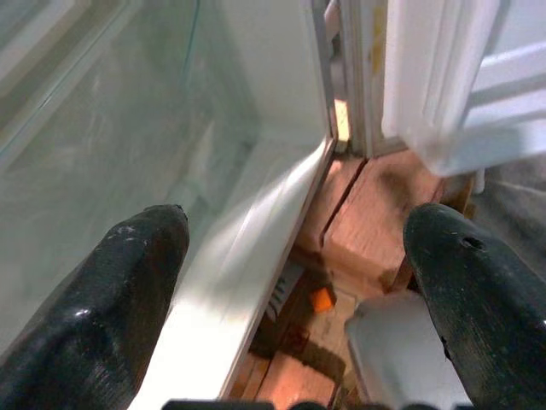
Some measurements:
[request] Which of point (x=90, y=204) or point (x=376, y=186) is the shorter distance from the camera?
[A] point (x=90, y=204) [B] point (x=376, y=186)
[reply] [A]
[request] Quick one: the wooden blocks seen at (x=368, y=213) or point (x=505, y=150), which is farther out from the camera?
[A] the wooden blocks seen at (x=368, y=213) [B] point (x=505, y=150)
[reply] [A]
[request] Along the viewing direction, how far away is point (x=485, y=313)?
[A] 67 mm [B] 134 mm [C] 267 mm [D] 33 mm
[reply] [A]
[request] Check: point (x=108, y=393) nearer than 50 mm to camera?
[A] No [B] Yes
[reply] [A]
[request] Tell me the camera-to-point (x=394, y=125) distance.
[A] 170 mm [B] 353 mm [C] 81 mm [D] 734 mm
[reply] [B]
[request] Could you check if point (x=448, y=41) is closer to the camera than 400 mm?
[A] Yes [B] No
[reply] [A]
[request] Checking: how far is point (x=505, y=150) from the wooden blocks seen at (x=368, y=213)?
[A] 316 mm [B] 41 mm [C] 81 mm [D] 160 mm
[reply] [D]
